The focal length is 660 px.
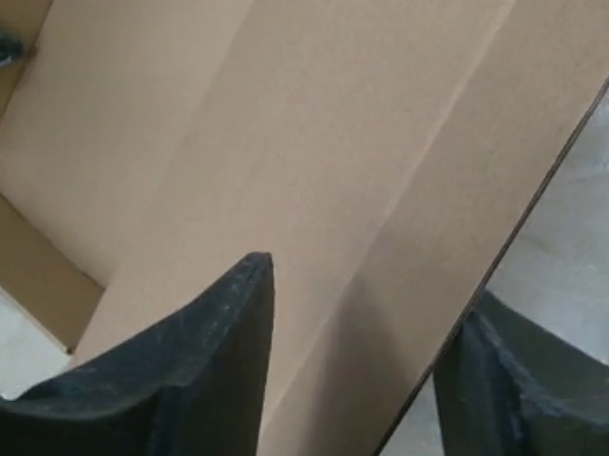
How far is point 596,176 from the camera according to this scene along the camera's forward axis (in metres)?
0.290

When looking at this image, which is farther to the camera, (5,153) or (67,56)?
(5,153)

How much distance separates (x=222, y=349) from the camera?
9.2 centimetres

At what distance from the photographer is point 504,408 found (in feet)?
0.223

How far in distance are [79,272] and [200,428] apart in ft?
1.235

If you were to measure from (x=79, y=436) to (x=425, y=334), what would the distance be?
3.14 inches

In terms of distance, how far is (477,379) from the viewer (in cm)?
8.1

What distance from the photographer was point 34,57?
454 millimetres

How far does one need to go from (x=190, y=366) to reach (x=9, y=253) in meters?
0.381

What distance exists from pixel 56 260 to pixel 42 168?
2.58 inches

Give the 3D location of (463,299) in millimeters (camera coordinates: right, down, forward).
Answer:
(27, 12, 109)

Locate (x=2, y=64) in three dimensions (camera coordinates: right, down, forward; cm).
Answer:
(-19.2, -10.5, 42.6)

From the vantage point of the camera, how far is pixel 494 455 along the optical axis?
75 mm

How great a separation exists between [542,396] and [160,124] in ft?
1.188

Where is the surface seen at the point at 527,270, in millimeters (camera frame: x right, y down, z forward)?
(105, 20, 306)

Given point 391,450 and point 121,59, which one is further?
point 121,59

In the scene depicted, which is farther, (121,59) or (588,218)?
(121,59)

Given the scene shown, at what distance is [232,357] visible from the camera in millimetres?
98

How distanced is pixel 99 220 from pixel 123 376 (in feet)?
1.199

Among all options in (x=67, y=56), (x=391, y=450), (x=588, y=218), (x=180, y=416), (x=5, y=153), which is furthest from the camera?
(x=5, y=153)

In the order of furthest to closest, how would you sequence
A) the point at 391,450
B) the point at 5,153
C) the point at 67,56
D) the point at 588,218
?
the point at 5,153 → the point at 67,56 → the point at 391,450 → the point at 588,218

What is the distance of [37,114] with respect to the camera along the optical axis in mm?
453

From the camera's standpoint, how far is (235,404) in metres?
0.102
